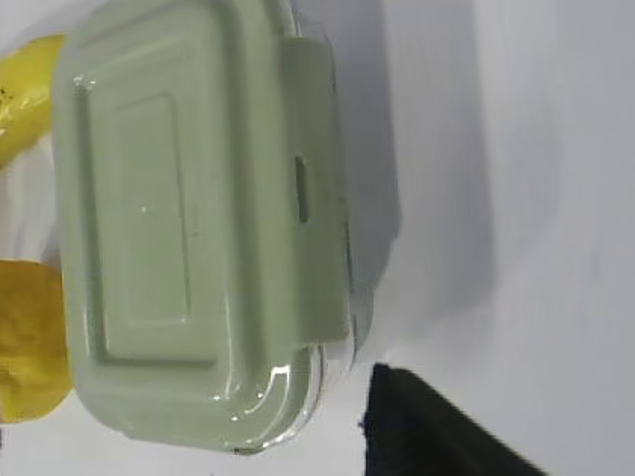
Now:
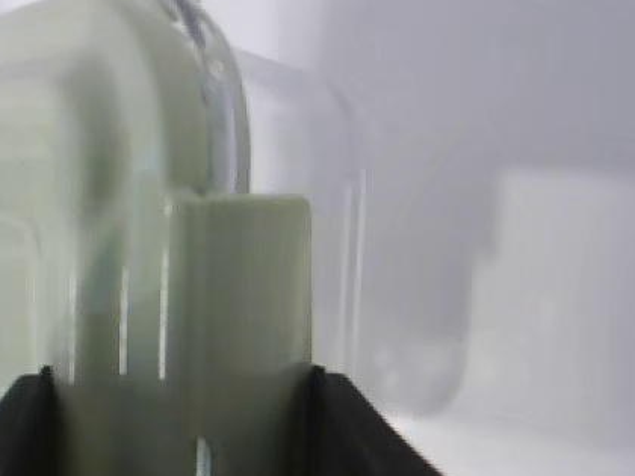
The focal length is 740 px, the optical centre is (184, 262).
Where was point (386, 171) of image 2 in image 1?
hidden
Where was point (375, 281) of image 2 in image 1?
hidden
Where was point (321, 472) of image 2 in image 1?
on the gripper
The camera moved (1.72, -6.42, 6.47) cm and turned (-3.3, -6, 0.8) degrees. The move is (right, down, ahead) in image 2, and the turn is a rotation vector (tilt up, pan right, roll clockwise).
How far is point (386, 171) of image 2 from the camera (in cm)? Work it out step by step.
Match in image 1: hidden, so can't triangulate
Depth by eye ≈ 19.0 cm
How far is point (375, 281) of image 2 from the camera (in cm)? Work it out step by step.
Match in image 1: hidden, so can't triangulate
Depth by eye ≈ 19.6 cm
